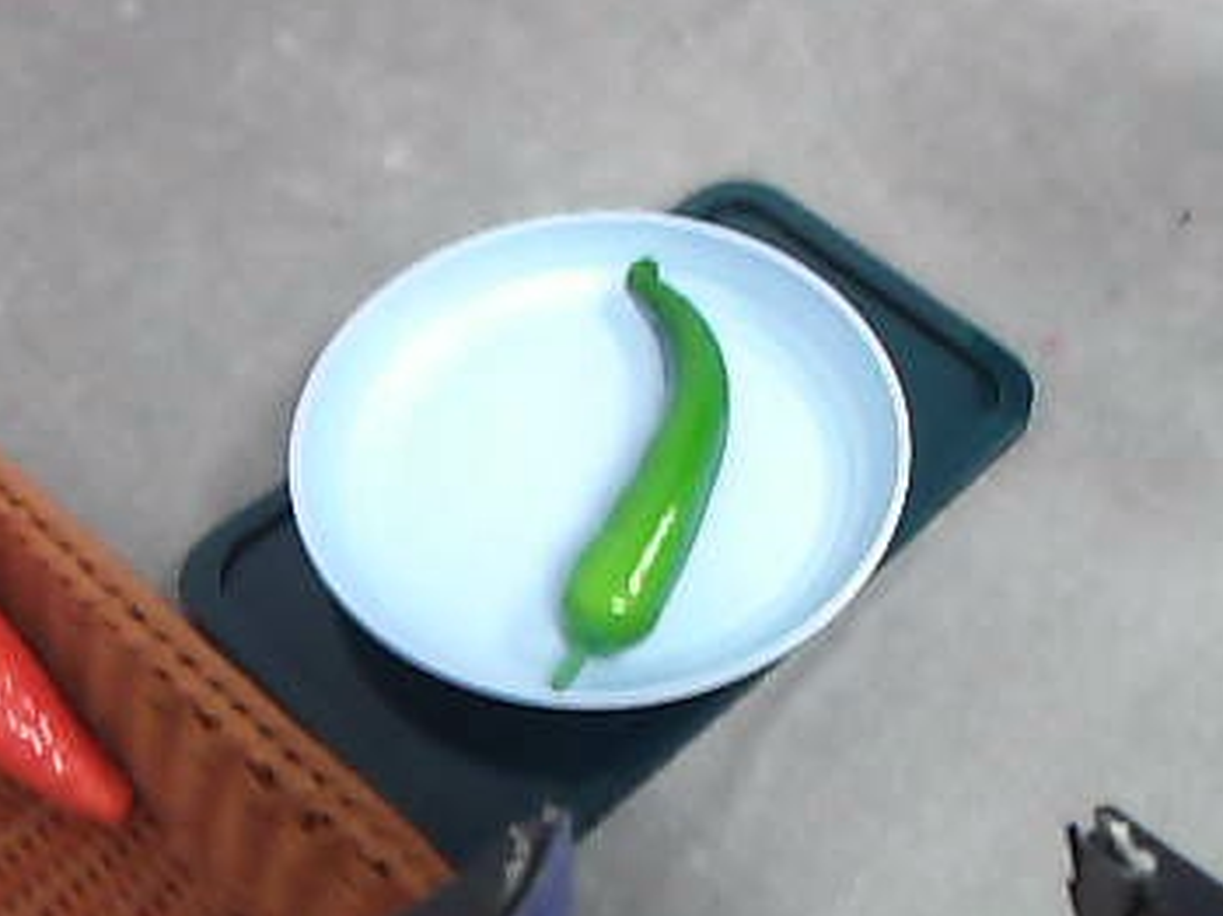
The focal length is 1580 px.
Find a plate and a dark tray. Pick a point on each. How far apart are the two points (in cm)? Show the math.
Plate: at (480, 410), depth: about 55.5 cm
Dark tray: at (466, 767), depth: about 47.8 cm
Difference across the image: about 11.5 cm
Depth difference = 55.5 - 47.8 = 7.7 cm
Distance = sqrt(difference across the image^2 + depth difference^2) = sqrt(11.5^2 + 7.7^2) = 13.8 cm
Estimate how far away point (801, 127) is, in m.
0.644
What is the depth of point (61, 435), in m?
0.545
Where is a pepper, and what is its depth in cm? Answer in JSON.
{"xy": [620, 585], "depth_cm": 49.5}
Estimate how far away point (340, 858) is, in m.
0.408
